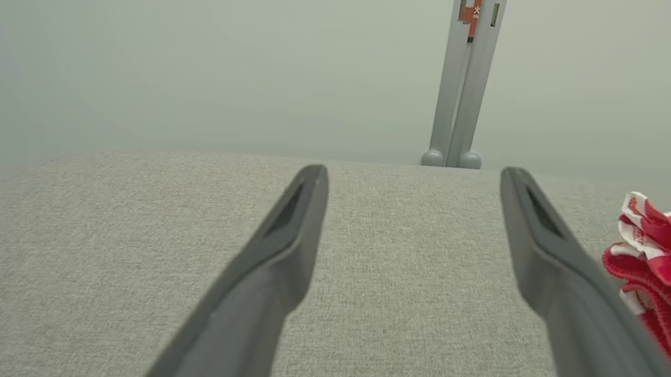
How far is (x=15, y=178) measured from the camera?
0.423 metres

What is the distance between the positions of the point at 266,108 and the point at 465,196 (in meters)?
0.437

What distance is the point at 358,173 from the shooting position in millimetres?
437

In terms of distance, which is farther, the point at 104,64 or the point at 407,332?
the point at 104,64

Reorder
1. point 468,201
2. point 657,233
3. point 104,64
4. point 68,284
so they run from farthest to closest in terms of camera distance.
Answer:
point 104,64, point 468,201, point 68,284, point 657,233

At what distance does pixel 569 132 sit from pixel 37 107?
904 mm

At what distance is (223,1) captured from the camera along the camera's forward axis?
0.651 m

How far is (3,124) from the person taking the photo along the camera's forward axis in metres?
0.780

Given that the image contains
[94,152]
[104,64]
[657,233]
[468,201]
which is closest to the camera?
[657,233]

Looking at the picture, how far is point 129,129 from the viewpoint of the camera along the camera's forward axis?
30.42 inches

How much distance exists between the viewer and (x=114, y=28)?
68.5cm

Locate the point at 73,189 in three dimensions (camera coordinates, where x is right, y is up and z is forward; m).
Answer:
(-0.216, 0.000, 0.394)

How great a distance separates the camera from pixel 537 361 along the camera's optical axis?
0.244 m

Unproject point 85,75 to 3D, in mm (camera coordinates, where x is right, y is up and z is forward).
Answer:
(-388, 180, 726)

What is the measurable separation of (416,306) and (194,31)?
573 millimetres

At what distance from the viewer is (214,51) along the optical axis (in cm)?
69.3

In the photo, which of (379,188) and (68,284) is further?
(379,188)

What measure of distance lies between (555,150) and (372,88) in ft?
1.186

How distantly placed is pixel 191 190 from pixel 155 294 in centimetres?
12.2

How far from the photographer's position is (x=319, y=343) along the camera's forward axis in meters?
0.257

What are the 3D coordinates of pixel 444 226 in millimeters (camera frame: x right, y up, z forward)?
(90, -31, 351)

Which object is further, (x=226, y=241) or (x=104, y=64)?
(x=104, y=64)

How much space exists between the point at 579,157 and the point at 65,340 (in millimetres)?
794
